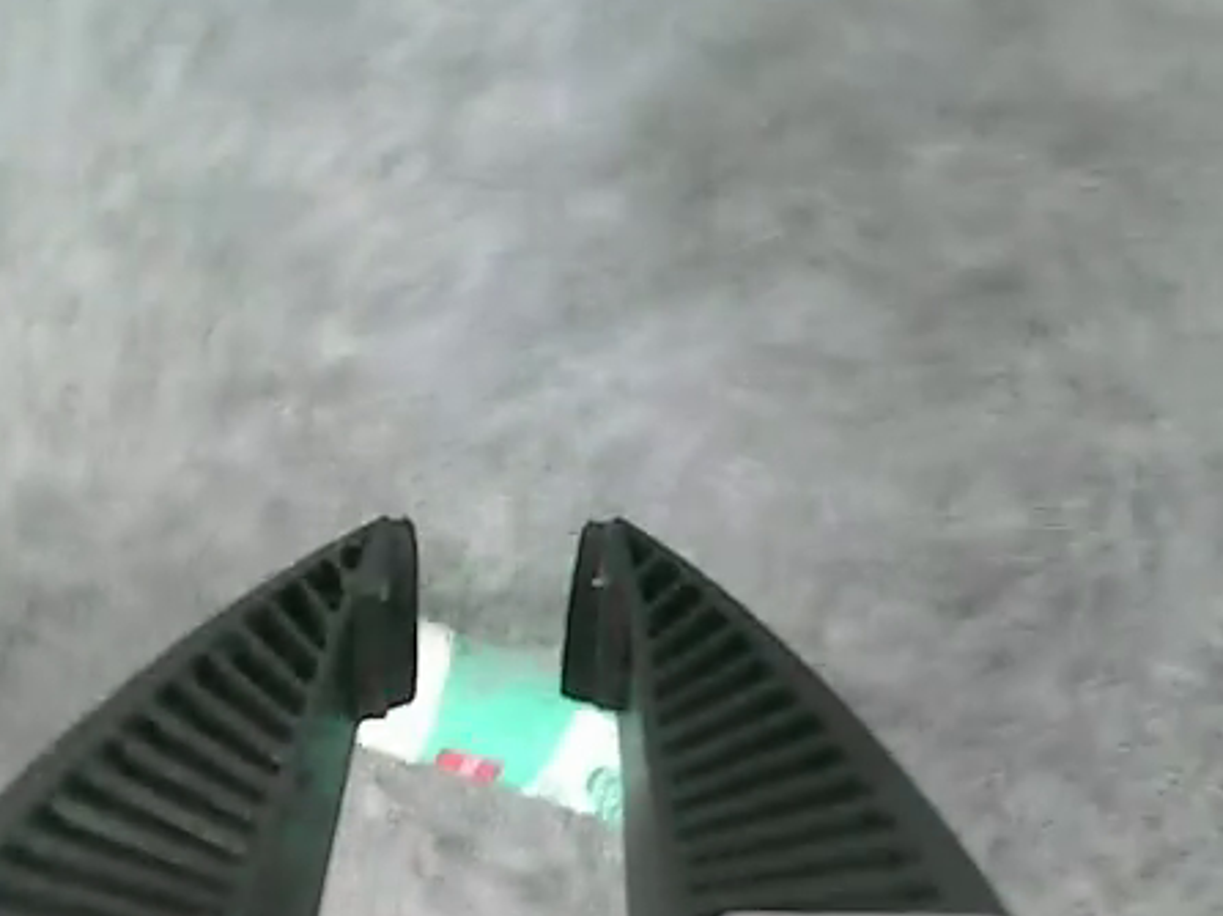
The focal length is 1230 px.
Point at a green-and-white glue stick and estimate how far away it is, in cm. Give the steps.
Position in the image: (489, 717)
Edge pixels: (486, 780), (529, 656)
Size in pixels = √((529 − 486)² + (780 − 656)²) = 131 px
Physical size ≈ 2.0 cm
Distance from the camera = focal length × physical size / size in pixels = 1230 × 2.0 / 131 = 18.8 cm
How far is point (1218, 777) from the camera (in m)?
0.193
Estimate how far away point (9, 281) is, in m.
0.195
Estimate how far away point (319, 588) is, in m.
0.113
